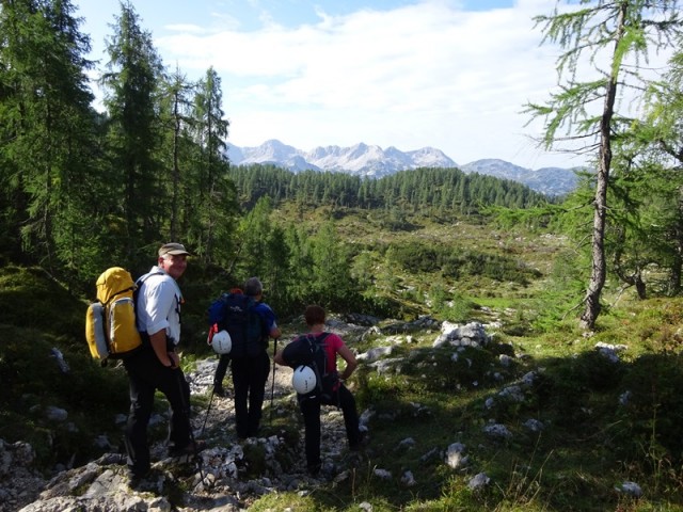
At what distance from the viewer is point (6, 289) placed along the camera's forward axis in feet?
43.1

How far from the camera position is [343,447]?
705 cm

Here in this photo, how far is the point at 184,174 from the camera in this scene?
28.4 metres

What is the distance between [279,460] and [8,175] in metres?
18.1

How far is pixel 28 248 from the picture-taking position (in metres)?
17.2

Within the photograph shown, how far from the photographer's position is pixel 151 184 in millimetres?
23844

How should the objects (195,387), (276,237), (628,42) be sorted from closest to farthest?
(628,42) < (195,387) < (276,237)

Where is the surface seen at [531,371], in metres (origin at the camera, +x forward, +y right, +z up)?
(7.99, 3.75, -2.28)

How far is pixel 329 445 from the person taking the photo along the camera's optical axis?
723cm

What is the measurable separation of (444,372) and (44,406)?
748cm

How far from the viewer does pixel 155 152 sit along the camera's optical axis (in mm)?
24562

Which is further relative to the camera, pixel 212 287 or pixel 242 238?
pixel 242 238

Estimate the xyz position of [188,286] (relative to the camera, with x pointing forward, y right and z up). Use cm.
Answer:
(2295, -866, -172)

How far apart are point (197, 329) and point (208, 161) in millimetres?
15065

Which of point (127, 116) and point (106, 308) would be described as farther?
point (127, 116)

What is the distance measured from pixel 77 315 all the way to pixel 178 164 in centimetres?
1771

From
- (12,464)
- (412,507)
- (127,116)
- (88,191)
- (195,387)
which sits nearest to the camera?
(412,507)

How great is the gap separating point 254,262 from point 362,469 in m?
32.9

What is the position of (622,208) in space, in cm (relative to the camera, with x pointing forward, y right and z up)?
(1118, 775, 131)

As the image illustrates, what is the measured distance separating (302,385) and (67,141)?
56.0 ft

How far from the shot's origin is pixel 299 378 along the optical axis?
215 inches

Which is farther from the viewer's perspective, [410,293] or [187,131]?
[410,293]

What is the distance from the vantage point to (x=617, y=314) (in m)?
12.5
